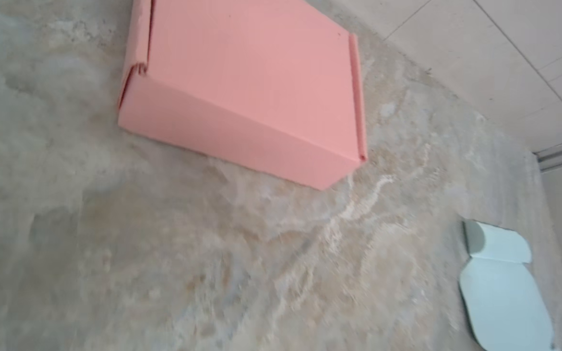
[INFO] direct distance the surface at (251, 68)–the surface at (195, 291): 11.9 centimetres
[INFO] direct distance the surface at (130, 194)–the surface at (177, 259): 4.0 centimetres
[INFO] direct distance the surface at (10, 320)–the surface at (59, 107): 9.3 centimetres
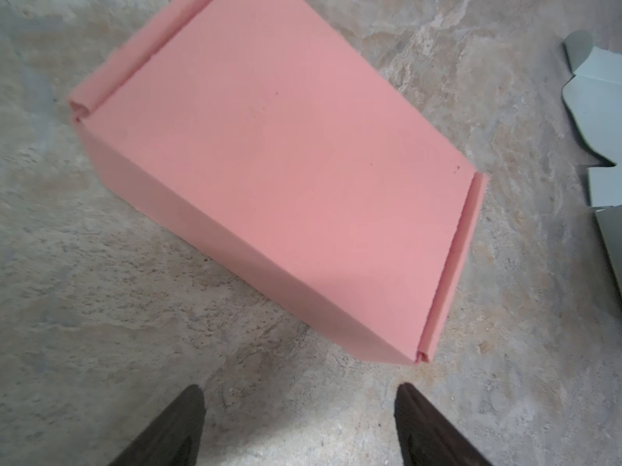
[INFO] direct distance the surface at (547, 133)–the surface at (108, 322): 36.9 centimetres
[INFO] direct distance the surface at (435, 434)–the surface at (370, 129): 10.9 centimetres
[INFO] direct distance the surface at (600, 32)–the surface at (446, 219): 43.5 centimetres
